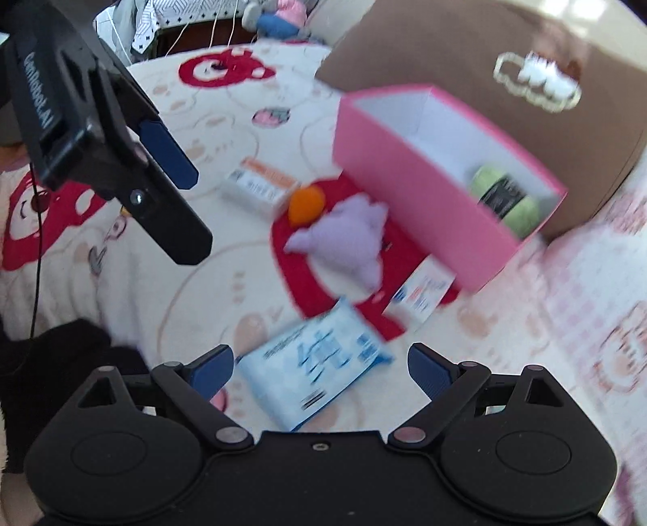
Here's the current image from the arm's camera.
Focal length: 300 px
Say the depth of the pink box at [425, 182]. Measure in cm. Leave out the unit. 30.1
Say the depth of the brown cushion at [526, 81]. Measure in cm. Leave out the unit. 30.1
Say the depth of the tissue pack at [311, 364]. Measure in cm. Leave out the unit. 25.2
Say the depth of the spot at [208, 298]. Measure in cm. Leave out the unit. 28.2
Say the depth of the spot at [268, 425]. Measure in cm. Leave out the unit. 22.6
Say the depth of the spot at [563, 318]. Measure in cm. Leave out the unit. 30.2
